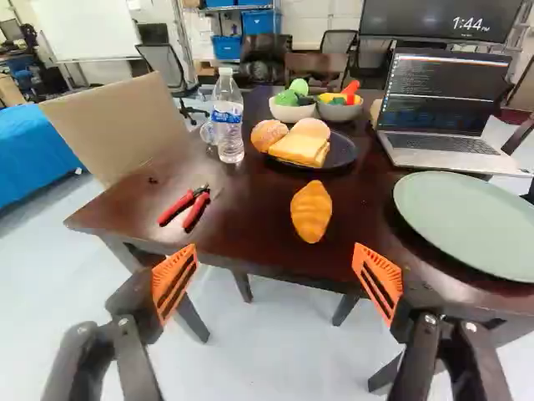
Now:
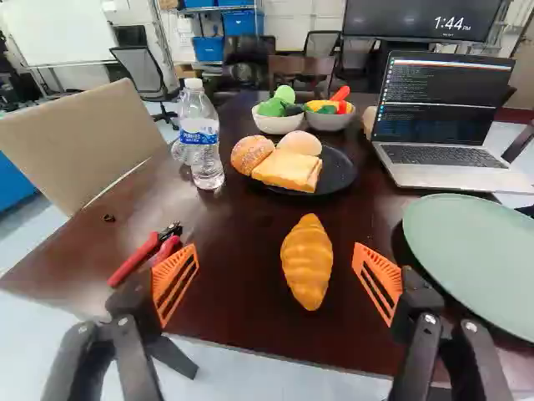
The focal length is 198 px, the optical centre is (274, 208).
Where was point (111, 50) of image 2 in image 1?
[136, 46]
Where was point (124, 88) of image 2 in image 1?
[156, 80]
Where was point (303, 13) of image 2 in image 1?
[320, 13]
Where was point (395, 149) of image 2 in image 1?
[397, 136]
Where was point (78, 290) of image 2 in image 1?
[133, 226]
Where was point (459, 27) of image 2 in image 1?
[477, 27]
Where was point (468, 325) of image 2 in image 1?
on the gripper
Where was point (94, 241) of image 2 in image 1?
[142, 195]
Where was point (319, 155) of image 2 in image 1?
[327, 139]
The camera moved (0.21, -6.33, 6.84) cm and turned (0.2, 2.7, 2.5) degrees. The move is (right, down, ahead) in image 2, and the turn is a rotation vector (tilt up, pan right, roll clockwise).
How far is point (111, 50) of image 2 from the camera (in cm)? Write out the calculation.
Match in image 1: (136, 46)
Lens distortion: too large to triangulate
Depth by eye ≈ 173.2 cm
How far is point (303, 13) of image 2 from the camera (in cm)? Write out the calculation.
Match in image 1: (320, 13)
Lens distortion: too large to triangulate
Depth by eye ≈ 300.4 cm
